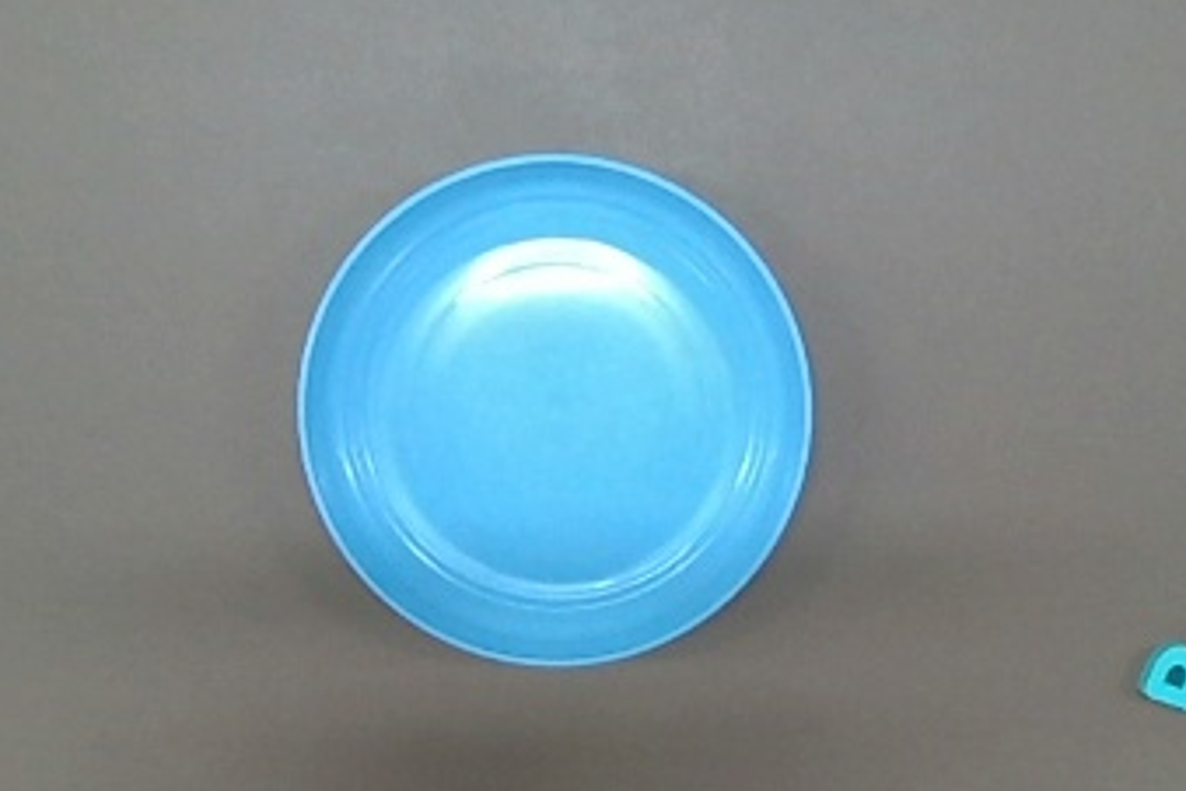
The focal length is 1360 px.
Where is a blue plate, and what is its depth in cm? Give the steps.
Location: (554, 369)
Edges: (299, 409), (809, 409)
Apparent size = 809 - 299 = 510 px
Real size ≈ 19.7 cm
Distance = focal length · real size / apparent size = 1360 · 19.7 / 510 = 52.5 cm
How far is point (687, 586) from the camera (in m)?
0.541
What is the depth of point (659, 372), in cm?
54.1
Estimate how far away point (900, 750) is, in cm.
57.0
